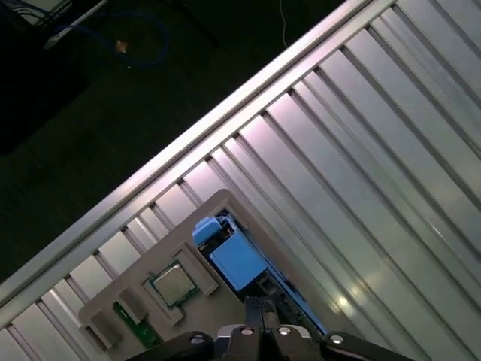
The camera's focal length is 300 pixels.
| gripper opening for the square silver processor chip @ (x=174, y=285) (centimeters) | 3 |
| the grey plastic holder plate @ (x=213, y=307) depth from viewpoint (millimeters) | 309 |
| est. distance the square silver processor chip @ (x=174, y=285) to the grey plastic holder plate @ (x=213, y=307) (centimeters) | 5 |
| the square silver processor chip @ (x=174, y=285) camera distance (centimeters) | 30 |
